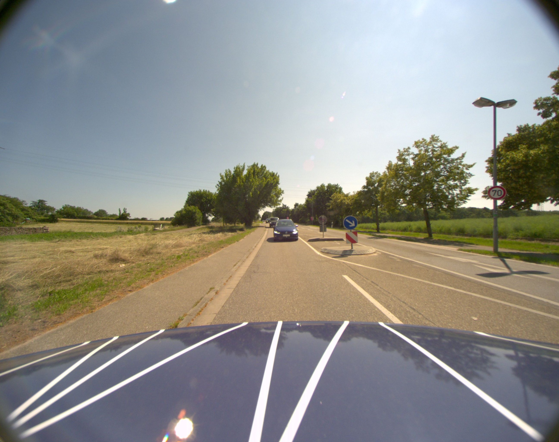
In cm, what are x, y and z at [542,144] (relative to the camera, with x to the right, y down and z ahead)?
(1123, -336, 841)

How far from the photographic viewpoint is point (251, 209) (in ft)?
125

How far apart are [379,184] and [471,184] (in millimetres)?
11611

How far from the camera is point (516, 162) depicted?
798cm

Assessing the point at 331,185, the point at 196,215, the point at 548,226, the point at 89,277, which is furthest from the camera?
the point at 196,215

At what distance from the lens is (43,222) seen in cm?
7948

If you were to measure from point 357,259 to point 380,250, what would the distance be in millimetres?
2994

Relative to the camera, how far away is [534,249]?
41.9 feet

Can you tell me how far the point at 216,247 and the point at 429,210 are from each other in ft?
57.7

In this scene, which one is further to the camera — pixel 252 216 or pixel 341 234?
pixel 252 216

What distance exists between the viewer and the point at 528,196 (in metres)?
8.08

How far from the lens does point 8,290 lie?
13.8 ft

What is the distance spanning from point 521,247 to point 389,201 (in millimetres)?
8897

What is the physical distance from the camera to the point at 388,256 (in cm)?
850

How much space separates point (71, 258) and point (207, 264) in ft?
24.2

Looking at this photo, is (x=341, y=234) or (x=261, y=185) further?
(x=261, y=185)

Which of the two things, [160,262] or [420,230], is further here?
[420,230]

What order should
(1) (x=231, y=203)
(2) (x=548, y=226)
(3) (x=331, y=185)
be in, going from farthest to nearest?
(3) (x=331, y=185), (1) (x=231, y=203), (2) (x=548, y=226)

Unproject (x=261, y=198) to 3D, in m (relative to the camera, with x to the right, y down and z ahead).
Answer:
(-3.61, -4.57, 36.86)

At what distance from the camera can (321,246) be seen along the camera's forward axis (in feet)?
39.0

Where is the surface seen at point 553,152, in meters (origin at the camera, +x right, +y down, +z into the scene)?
(11.46, -2.95, 8.24)

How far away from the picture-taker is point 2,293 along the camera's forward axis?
4.08 meters

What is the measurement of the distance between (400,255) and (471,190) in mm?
12434
